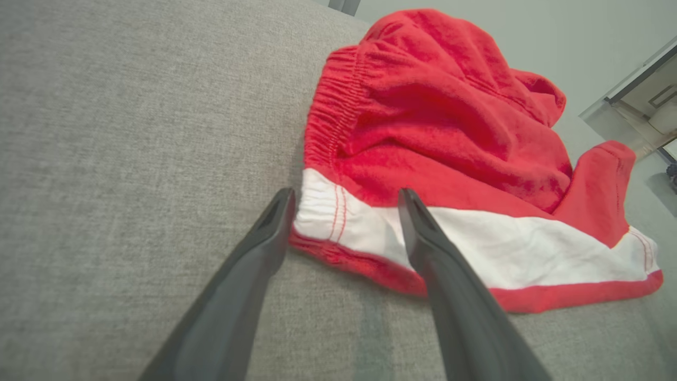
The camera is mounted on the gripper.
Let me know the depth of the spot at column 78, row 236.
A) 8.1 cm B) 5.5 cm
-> A
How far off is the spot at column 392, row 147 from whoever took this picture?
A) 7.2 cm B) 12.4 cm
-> B
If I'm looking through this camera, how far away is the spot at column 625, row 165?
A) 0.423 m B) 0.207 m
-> B
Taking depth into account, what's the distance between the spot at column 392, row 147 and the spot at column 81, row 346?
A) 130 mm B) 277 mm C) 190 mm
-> A
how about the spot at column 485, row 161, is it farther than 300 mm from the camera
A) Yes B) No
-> B
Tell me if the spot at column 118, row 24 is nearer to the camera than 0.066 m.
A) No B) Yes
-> A
